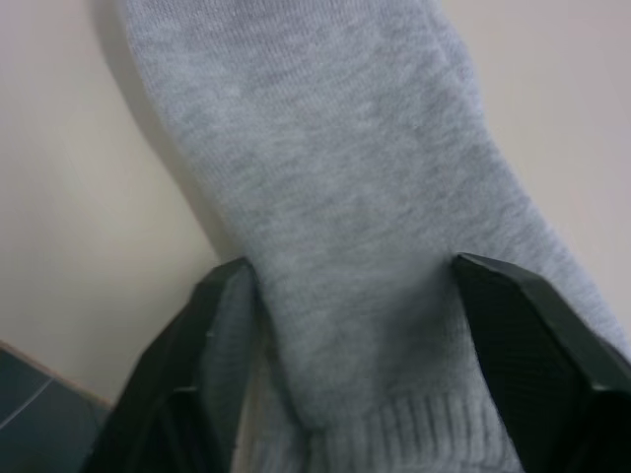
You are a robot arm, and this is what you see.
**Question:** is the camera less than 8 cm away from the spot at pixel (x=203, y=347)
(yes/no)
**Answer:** Yes.

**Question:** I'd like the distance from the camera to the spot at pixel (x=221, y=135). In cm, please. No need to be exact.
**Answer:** 10 cm.

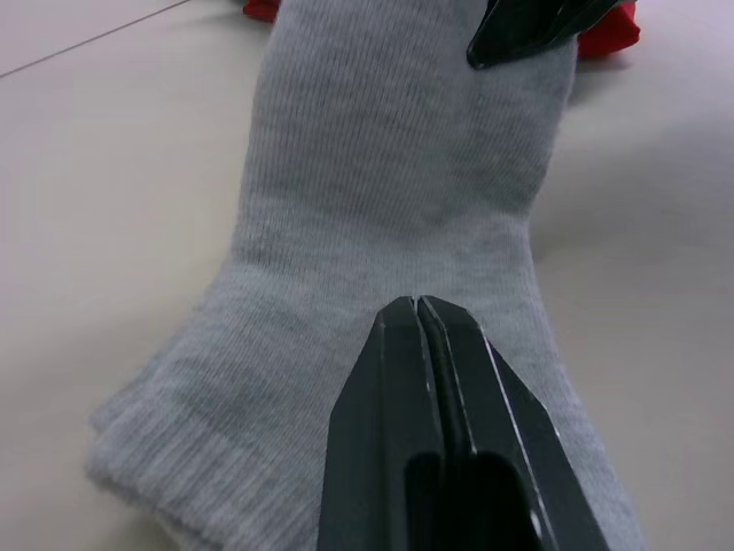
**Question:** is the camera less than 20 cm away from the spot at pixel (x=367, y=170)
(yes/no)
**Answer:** Yes.

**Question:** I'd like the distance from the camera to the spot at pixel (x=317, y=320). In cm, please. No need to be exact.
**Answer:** 10 cm.

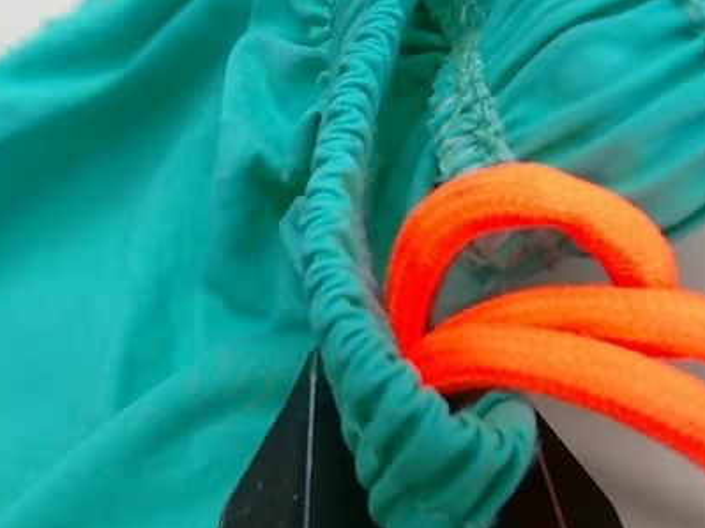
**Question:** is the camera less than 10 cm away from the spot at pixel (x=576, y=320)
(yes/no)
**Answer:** Yes.

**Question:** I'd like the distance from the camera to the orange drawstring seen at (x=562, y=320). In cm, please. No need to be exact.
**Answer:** 6 cm.

